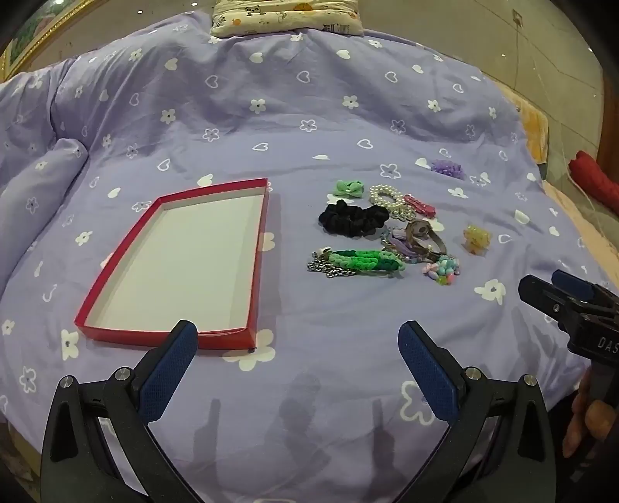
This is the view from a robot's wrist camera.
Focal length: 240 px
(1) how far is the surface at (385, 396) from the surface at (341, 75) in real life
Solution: 68.7 centimeters
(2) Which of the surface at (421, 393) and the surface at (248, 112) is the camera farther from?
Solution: The surface at (248, 112)
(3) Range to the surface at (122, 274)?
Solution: 25.8 centimeters
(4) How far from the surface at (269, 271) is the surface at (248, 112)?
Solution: 47.2 centimeters
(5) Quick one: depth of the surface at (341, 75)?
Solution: 50.2 centimeters
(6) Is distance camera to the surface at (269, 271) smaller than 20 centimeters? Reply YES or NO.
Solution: NO
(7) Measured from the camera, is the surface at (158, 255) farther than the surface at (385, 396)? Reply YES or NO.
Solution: YES
